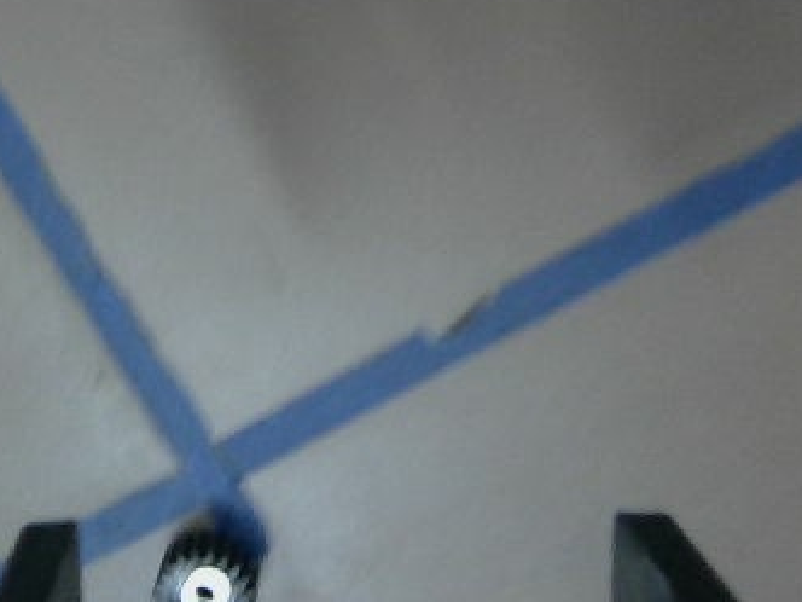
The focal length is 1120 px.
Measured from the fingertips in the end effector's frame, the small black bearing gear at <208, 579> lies 0.023 metres to the left, 0.042 metres down and 0.077 metres forward.
